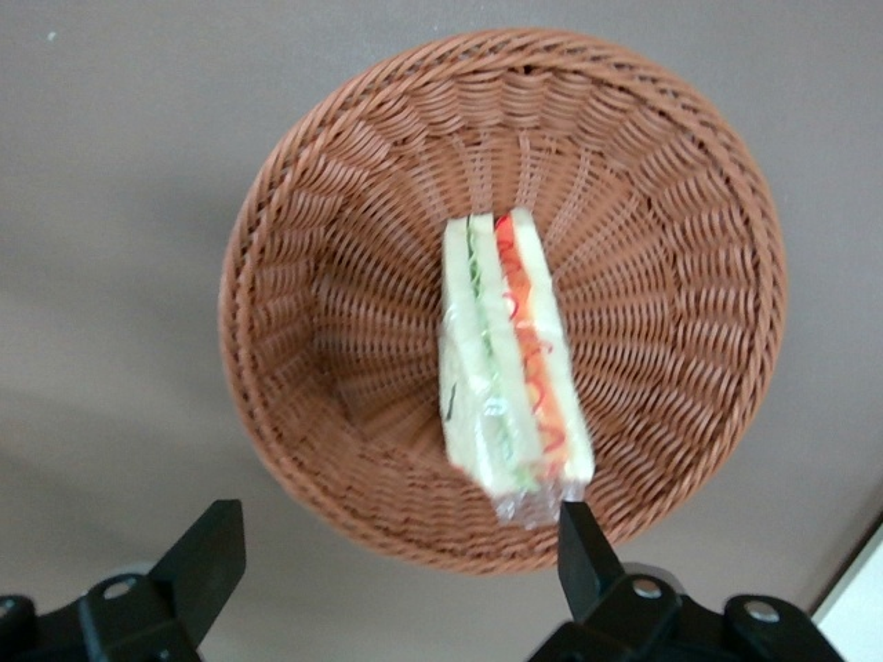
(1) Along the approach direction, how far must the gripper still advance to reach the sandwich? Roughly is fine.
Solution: Approximately 8 cm.
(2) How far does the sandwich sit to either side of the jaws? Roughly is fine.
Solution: 4 cm right.
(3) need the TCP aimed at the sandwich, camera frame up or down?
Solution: Up.
